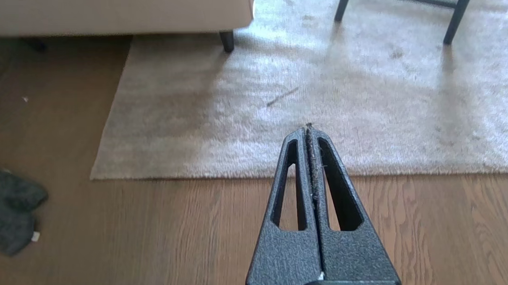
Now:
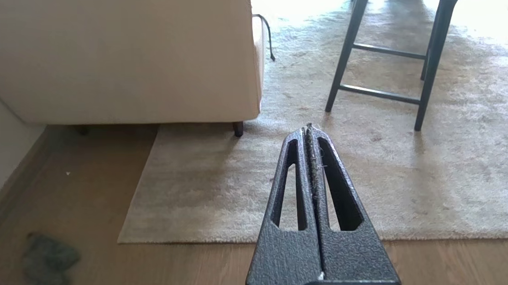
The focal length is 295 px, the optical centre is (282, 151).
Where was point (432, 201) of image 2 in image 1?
[460, 130]
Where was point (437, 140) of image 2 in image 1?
[471, 56]
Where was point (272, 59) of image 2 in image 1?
out of view
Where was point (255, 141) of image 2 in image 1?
[249, 58]
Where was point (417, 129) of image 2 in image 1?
[447, 43]
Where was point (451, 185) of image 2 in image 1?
[484, 110]
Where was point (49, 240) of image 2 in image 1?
[11, 176]
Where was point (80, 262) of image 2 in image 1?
[49, 201]
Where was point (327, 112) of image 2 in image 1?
[337, 22]
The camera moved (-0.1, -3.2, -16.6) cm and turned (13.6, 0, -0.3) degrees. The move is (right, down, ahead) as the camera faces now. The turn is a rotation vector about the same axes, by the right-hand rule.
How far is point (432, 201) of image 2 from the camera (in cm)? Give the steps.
Match in image 1: (460, 130)
Lens distortion: small
With the camera's turn undone = (460, 130) rotated by (-13.6, 0, 0.3) degrees = (462, 201)
Parallax in x = 462 − 432 = 30 px
Pixels from centre = 462 − 282 = 180 px
Depth = (focal length × move right − pixels from centre × move ahead) / parallax = (295 × (-0.1) − 180 × (-16.6)) / 30 = (-29.5 − (-2988)) / 30 = 2958.5 / 30 = 98.6 cm
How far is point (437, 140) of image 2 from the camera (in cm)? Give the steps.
Match in image 1: (471, 56)
Lens distortion: small
With the camera's turn undone = (471, 56) rotated by (-13.6, 0, 0.3) degrees = (463, 130)
Parallax in x = 463 − 437 = 26 px
Pixels from centre = 463 − 282 = 181 px
Depth = (focal length × move right − pixels from centre × move ahead) / parallax = (295 × (-0.1) − 181 × (-16.6)) / 26 = (-29.5 − (-3004.6)) / 26 = 2975.1 / 26 = 114.4 cm
